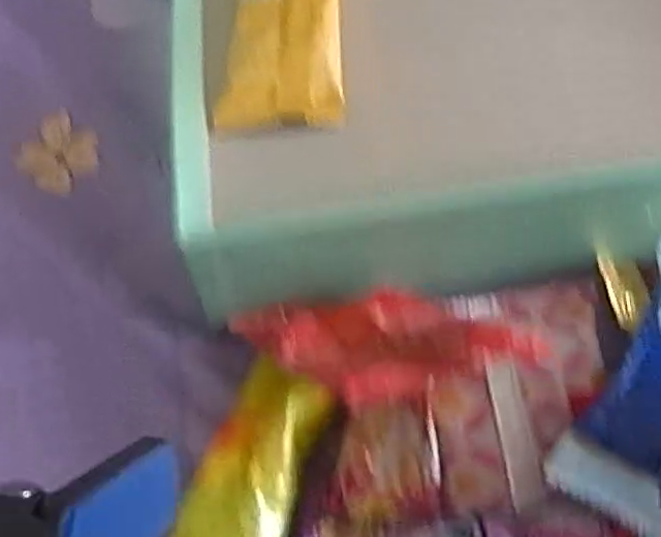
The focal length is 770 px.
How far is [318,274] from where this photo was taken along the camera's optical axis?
23.3 cm

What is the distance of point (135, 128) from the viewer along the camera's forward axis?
31.3 centimetres

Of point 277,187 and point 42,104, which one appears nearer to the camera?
point 277,187

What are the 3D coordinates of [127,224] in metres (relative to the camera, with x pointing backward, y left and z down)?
(-0.286, 0.077, -0.016)

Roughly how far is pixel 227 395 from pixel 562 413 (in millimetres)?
105

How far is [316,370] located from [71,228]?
136 mm

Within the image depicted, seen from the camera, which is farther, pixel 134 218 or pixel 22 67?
pixel 22 67

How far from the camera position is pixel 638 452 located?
0.629 ft

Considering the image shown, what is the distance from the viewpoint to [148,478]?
124 millimetres

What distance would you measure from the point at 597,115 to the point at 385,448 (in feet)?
0.569

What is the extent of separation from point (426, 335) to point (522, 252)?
5.0 cm

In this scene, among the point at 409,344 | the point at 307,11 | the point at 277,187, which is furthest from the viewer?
the point at 307,11

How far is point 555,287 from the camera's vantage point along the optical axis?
0.828 ft

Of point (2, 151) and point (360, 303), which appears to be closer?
point (360, 303)

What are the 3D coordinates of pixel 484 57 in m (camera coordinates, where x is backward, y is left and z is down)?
(-0.322, -0.066, -0.092)

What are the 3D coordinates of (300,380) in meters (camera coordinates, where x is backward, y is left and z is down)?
(-0.224, 0.009, 0.033)

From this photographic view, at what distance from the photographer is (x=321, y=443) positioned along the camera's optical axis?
220 millimetres

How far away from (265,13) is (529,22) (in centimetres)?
12.0

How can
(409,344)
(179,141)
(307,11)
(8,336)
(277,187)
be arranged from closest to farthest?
(409,344) < (179,141) < (8,336) < (277,187) < (307,11)

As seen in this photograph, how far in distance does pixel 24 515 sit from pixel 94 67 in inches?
11.34

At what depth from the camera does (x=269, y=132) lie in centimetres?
30.7

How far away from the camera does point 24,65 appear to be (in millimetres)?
345

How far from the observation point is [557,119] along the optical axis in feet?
0.986
